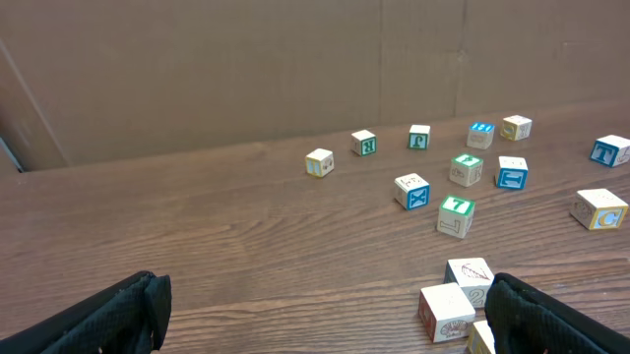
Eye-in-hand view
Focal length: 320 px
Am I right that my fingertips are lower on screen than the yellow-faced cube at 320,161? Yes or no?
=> Yes.
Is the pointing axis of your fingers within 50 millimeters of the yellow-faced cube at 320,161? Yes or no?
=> no
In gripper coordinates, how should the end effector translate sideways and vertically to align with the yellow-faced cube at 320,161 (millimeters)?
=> It's 6 millimeters to the right and 110 millimeters down in the gripper's frame.
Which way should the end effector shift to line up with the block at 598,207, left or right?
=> Easy: right.
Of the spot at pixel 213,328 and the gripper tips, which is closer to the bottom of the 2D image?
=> The spot at pixel 213,328 is nearer the bottom of the 2D image than the gripper tips.
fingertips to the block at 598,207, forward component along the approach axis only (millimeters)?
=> Approx. 200 millimeters.
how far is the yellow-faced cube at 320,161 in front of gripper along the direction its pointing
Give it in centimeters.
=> 35.4 centimeters.
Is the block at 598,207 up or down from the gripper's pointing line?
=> For pointing at the block at 598,207, the required vertical shift in the gripper's own frame is down.
